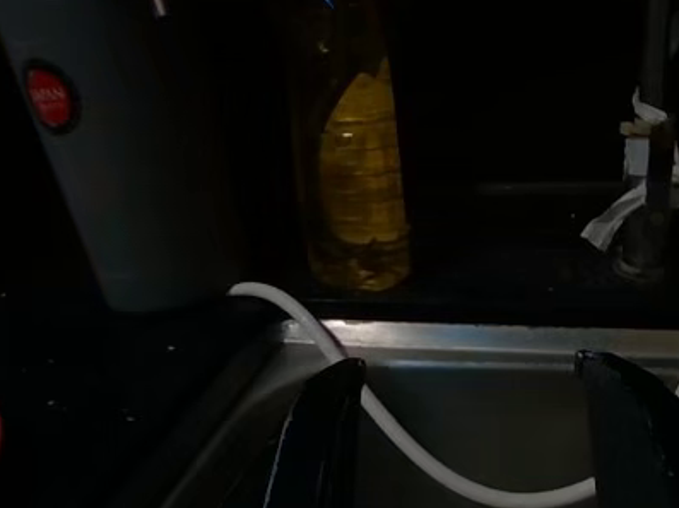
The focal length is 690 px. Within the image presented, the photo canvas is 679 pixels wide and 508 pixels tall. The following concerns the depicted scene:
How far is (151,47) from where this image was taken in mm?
430

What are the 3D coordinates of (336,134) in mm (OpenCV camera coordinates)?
(-2, -80, 464)

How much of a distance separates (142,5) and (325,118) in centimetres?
12.6

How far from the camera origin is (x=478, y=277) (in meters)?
0.479

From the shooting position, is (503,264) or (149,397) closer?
(149,397)

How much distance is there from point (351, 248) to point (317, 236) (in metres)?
0.028

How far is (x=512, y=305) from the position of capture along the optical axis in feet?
1.462

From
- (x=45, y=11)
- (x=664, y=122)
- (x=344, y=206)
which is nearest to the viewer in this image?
(x=664, y=122)

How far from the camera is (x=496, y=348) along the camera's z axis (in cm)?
43.7

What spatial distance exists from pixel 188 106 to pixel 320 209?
11.0cm

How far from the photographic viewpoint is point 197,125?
0.462 metres

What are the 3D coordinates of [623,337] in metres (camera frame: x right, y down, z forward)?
(0.178, 0.052, 0.416)

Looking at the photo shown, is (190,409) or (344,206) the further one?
(344,206)

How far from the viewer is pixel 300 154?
0.484m

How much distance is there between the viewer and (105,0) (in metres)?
0.412

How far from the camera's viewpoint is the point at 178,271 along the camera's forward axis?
0.479 metres

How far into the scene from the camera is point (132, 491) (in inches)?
13.89

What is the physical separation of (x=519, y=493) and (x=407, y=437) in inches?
3.03

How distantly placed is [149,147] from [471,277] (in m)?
0.229

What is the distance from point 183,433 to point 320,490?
33.8cm

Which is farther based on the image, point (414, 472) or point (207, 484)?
point (414, 472)

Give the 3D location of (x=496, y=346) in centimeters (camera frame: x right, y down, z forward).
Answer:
(10.2, 5.9, 43.7)

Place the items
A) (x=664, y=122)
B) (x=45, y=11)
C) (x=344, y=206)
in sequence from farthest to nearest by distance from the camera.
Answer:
(x=344, y=206) > (x=45, y=11) > (x=664, y=122)
